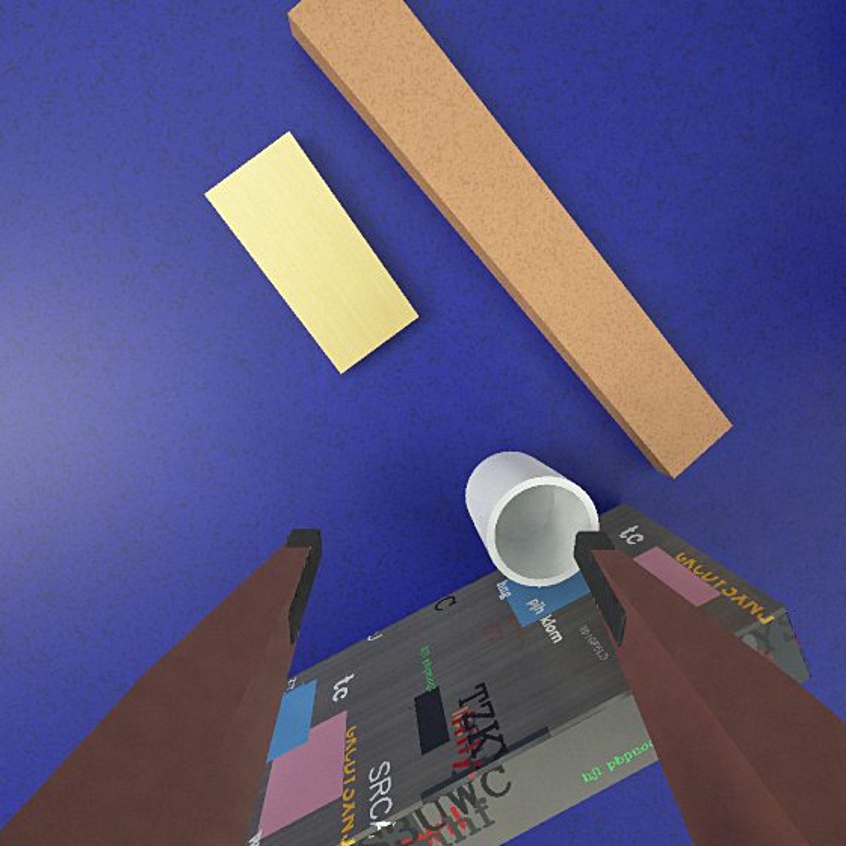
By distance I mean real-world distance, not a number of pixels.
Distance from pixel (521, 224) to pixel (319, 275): 0.064 m
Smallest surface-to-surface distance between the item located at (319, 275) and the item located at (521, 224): 0.020 m
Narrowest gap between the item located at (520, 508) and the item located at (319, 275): 0.053 m
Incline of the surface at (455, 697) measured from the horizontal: 90°
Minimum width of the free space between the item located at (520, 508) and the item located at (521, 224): 0.030 m
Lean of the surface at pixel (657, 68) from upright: 90°
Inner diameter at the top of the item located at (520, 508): 0.029 m
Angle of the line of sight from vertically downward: 12°
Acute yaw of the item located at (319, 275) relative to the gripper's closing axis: 53°
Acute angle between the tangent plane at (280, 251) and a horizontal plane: 0°
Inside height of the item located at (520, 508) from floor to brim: 0.027 m
